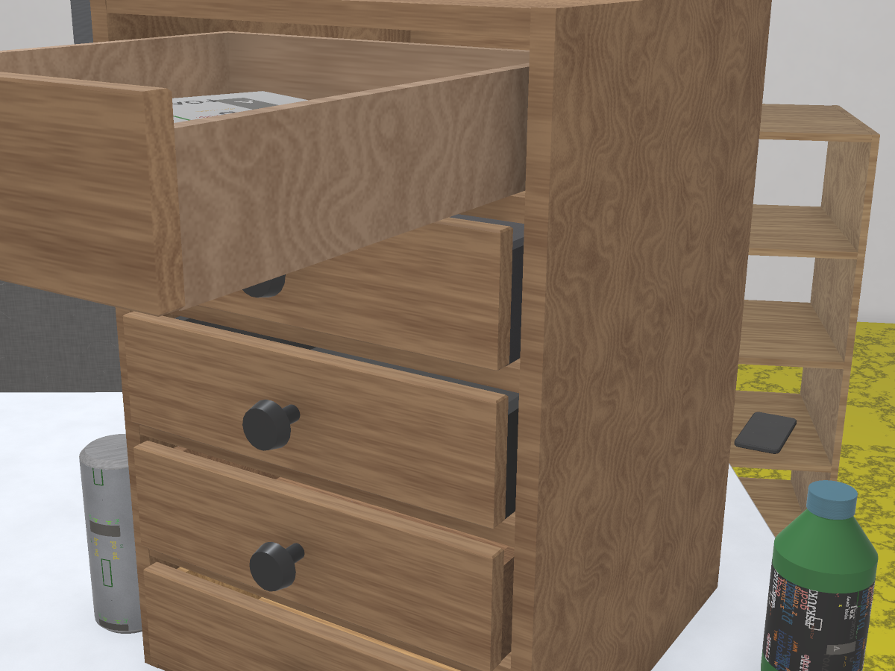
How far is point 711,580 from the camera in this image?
35.06 inches

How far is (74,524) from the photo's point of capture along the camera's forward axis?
3.265 feet

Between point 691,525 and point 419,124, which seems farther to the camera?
point 691,525

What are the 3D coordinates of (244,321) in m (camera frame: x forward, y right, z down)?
(0.673, -0.115, -0.008)

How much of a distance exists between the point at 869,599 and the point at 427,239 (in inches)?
15.57

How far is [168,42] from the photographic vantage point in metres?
0.69

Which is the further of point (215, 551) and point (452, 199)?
point (215, 551)

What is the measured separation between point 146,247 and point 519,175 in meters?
0.24

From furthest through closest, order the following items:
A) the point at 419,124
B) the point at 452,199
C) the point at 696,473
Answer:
1. the point at 696,473
2. the point at 452,199
3. the point at 419,124

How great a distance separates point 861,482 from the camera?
8.712 feet

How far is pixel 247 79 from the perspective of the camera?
2.393 ft

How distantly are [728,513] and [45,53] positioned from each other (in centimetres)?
67.8

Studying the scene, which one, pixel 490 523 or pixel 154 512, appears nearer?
pixel 490 523

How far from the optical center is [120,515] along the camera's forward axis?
0.81 metres

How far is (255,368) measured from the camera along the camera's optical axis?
0.66 m

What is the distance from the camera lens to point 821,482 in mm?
768

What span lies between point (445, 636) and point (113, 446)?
304 millimetres

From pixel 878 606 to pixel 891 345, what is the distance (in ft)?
5.13

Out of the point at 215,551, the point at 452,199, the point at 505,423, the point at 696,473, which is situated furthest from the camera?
the point at 696,473

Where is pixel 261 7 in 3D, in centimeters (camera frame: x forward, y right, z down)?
(60.8, -9.5, -16.8)

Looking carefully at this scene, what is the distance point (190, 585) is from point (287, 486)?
0.11 meters

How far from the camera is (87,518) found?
2.685 feet

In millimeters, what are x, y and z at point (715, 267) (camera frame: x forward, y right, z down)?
(770, 173, -44)
